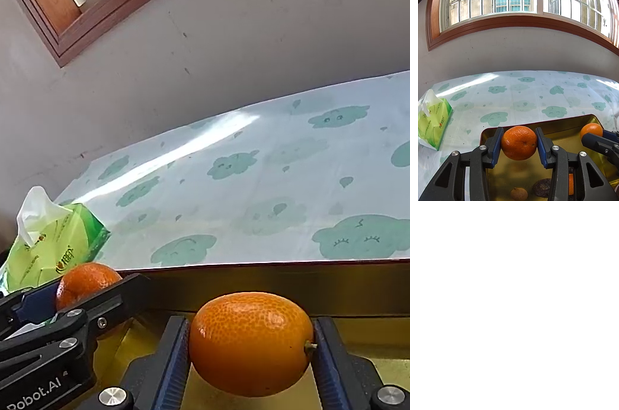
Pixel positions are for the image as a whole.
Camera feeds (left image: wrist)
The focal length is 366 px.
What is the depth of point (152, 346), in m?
0.247
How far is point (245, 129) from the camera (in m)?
0.444
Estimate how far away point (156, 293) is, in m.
0.244
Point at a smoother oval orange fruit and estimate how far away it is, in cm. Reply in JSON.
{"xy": [252, 344], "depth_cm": 10.4}
